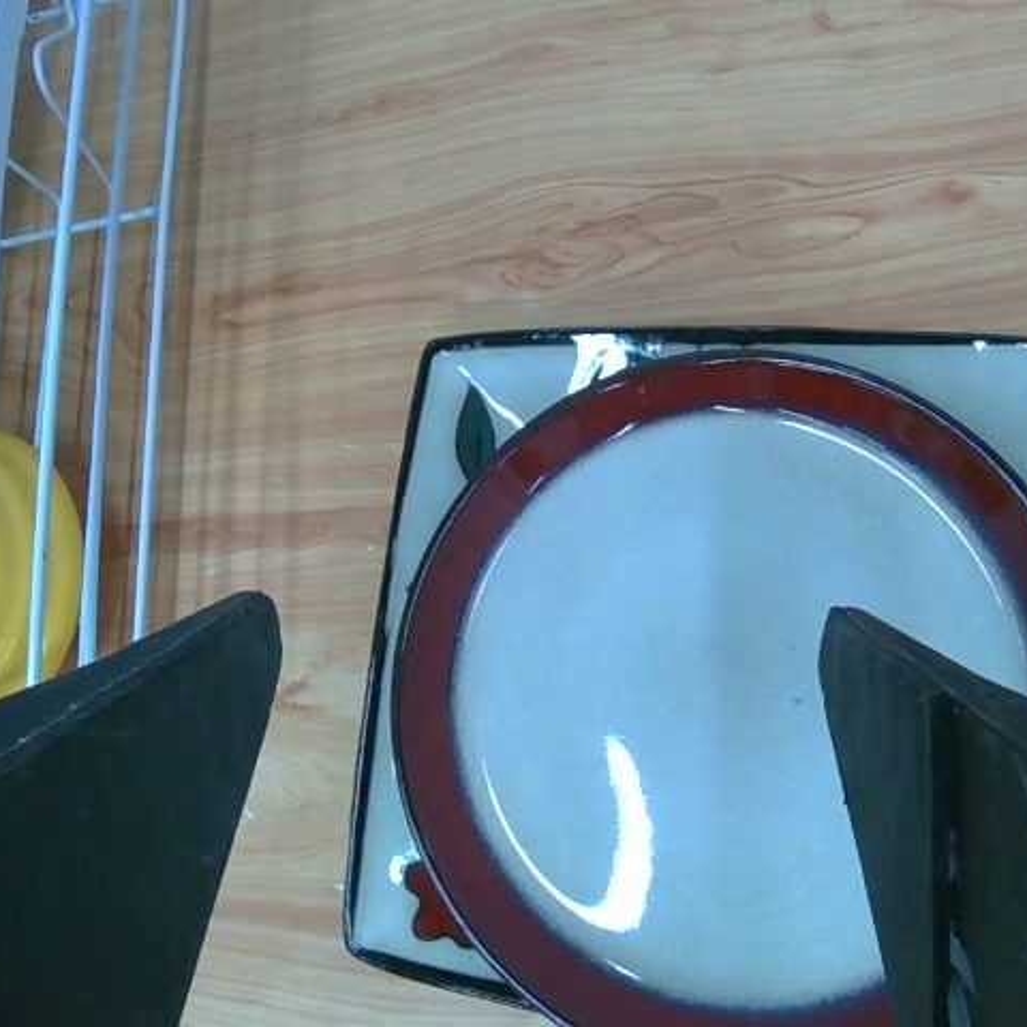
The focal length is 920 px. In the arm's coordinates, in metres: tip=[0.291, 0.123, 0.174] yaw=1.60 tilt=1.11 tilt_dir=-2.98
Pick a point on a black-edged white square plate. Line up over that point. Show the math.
Black-edged white square plate: at (1002, 381)
Spot straight below the gripper: (685, 659)
Error right in the image ≈ 0.095 m
Error up in the image ≈ 0.079 m
Image right, in the arm's axes = (cos(yaw), sin(yaw)) = (cos(1.60), sin(1.60)) = (-0.029, 1.000)
Image up, in the arm's axes = (-sin(yaw), cos(yaw)) = (-1.000, -0.029)
Move = error right × image right + error up × image up = 0.095 × (-0.029, 1.000) + 0.079 × (-1.000, -0.029) = (-0.082, 0.093) m
New position = tip + move = (0.291, 0.123) + (-0.082, 0.093) = (0.209, 0.216) m
Distance to move = √((-0.082)² + 0.093²) = 0.124 m
Lined up to begin with (within 0.02 m)? 0.124 ≥ 0.02, so no
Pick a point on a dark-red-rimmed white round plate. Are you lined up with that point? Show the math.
Dark-red-rimmed white round plate: at (743, 685)
Spot straight below the gripper: (685, 659)
Error right in the image ≈ 0.017 m
Error up in the image ≈ -0.007 m
Image right, in the arm's axes = (cos(yaw), sin(yaw)) = (cos(1.60), sin(1.60)) = (-0.029, 1.000)
Image up, in the arm's axes = (-sin(yaw), cos(yaw)) = (-1.000, -0.029)
Move = error right × image right + error up × image up = 0.017 × (-0.029, 1.000) + (-0.007) × (-1.000, -0.029) = (0.007, 0.017) m
New position = tip + move = (0.291, 0.123) + (0.007, 0.017) = (0.298, 0.140) m
Distance to move = √(0.007² + 0.017²) = 0.018 m
Lined up (within 0.02 m)? 0.018 < 0.02, so yes
